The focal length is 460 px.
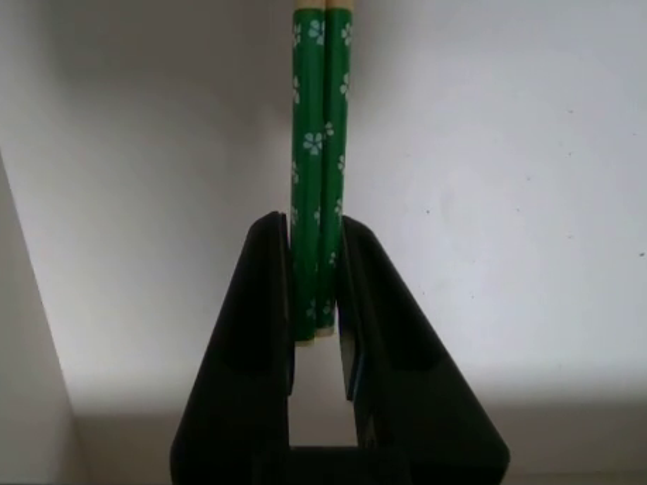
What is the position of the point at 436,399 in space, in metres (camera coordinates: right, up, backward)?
(0.019, -0.026, -0.079)

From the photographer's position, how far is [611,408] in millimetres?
259

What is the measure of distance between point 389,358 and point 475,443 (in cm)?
2.2

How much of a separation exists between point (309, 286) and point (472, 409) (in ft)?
0.15

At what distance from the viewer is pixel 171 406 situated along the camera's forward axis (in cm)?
23.3

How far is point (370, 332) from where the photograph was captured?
0.296 feet

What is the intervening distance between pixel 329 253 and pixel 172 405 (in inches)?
6.61

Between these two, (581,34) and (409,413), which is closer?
(409,413)

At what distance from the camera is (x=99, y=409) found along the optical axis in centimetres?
22.7

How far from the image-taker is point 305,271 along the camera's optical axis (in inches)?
4.27

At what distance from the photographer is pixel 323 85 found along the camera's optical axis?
0.326 feet

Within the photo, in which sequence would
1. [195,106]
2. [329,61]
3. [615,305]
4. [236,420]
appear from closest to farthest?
[236,420] → [329,61] → [195,106] → [615,305]

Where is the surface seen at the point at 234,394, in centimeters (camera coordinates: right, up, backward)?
(-1.5, -2.5, -7.4)

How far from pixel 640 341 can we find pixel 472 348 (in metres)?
0.08

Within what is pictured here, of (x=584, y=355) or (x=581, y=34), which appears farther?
(x=584, y=355)

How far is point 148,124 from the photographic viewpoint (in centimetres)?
15.9

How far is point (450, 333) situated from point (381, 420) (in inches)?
6.10

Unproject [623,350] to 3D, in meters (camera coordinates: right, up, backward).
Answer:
(0.145, -0.053, -0.240)

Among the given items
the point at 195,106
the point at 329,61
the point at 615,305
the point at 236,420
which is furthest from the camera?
the point at 615,305

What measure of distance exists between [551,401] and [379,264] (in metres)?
0.20

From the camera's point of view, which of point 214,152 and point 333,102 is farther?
point 214,152

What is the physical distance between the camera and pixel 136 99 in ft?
0.51

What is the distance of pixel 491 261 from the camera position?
210 millimetres
